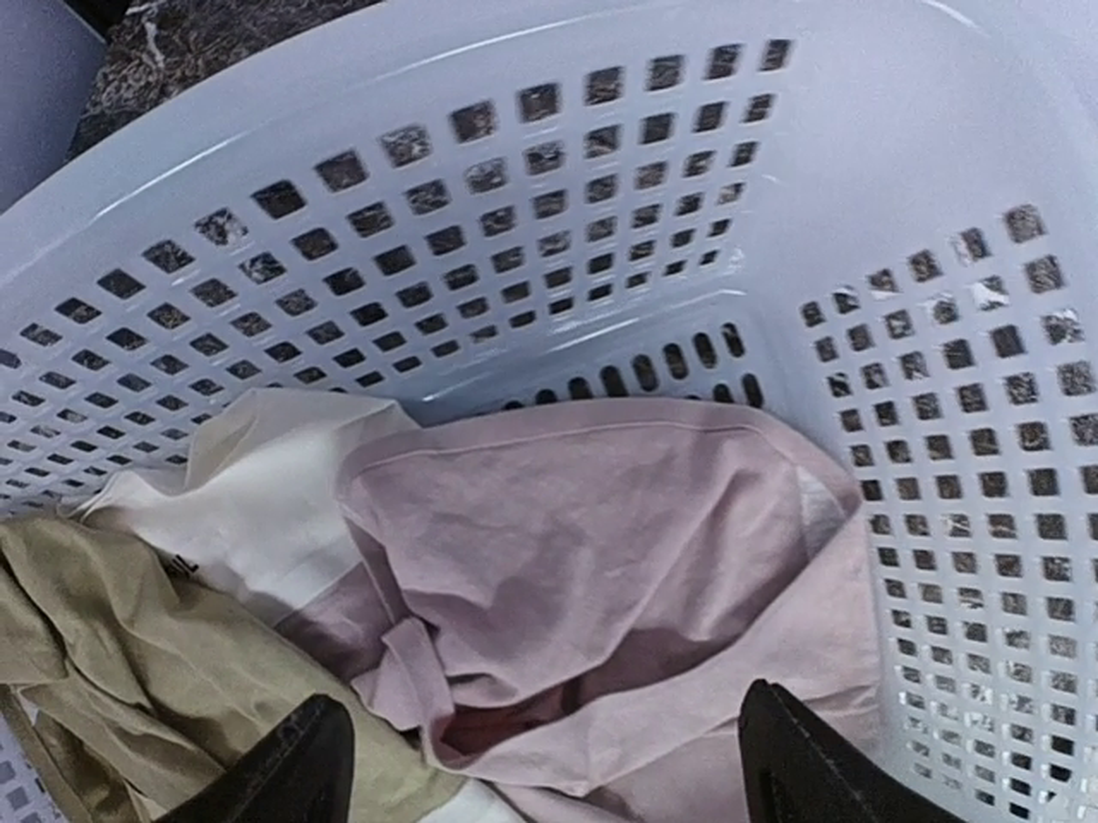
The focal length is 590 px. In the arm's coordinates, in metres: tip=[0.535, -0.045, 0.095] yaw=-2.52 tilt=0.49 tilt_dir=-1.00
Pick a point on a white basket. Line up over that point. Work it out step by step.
White basket: at (517, 206)
Going straight down, the gripper lands at: (541, 639)
Gap right in the image ≈ -0.004 m
Gap up in the image ≈ 0.093 m
Image right, in the arm's axes = (cos(yaw), sin(yaw)) = (cos(-2.52), sin(-2.52)) = (-0.813, -0.582)
Image up, in the arm's axes = (-sin(yaw), cos(yaw)) = (0.582, -0.813)
Move = gap right × image right + gap up × image up = -0.004 × (-0.813, -0.582) + 0.093 × (0.582, -0.813) = (0.057, -0.073) m
Goal = tip + move = (0.535, -0.045) + (0.057, -0.073) = (0.592, -0.118) m
Length of the move = √(0.057² + (-0.073)²) = 0.093 m
Lined up to begin with (within 0.02 m)? 0.093 ≥ 0.02, so no
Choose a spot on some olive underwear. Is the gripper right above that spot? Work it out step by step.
Olive underwear: at (120, 652)
Going straight down, the gripper lands at: (541, 639)
Gap right in the image ≈ -0.125 m
Gap up in the image ≈ -0.013 m
Image right, in the arm's axes = (cos(yaw), sin(yaw)) = (cos(-2.52), sin(-2.52)) = (-0.813, -0.582)
Image up, in the arm's axes = (-sin(yaw), cos(yaw)) = (0.582, -0.813)
Move = gap right × image right + gap up × image up = -0.125 × (-0.813, -0.582) + (-0.013) × (0.582, -0.813) = (0.094, 0.083) m
Goal = tip + move = (0.535, -0.045) + (0.094, 0.083) = (0.629, 0.038) m
Length of the move = √(0.094² + 0.083²) = 0.125 m
Lined up (within 0.02 m)? 0.125 ≥ 0.02, so no
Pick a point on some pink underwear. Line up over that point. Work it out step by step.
Pink underwear: at (601, 566)
Going straight down, the gripper lands at: (541, 639)
Gap right in the image ≈ 0.016 m
Gap up in the image ≈ 0.018 m
Image right, in the arm's axes = (cos(yaw), sin(yaw)) = (cos(-2.52), sin(-2.52)) = (-0.813, -0.582)
Image up, in the arm's axes = (-sin(yaw), cos(yaw)) = (0.582, -0.813)
Move = gap right × image right + gap up × image up = 0.016 × (-0.813, -0.582) + 0.018 × (0.582, -0.813) = (-0.003, -0.024) m
Goal = tip + move = (0.535, -0.045) + (-0.003, -0.024) = (0.532, -0.069) m
Length of the move = √((-0.003)² + (-0.024)²) = 0.024 m
Lined up to begin with (within 0.02 m)? 0.024 ≥ 0.02, so no
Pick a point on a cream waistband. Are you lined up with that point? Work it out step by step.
Cream waistband: at (258, 496)
Going straight down, the gripper lands at: (541, 639)
Gap right in the image ≈ -0.075 m
Gap up in the image ≈ 0.036 m
Image right, in the arm's axes = (cos(yaw), sin(yaw)) = (cos(-2.52), sin(-2.52)) = (-0.813, -0.582)
Image up, in the arm's axes = (-sin(yaw), cos(yaw)) = (0.582, -0.813)
Move = gap right × image right + gap up × image up = -0.075 × (-0.813, -0.582) + 0.036 × (0.582, -0.813) = (0.082, 0.014) m
Goal = tip + move = (0.535, -0.045) + (0.082, 0.014) = (0.617, -0.031) m
Length of the move = √(0.082² + 0.014²) = 0.083 m
Lined up (within 0.02 m)? 0.083 ≥ 0.02, so no
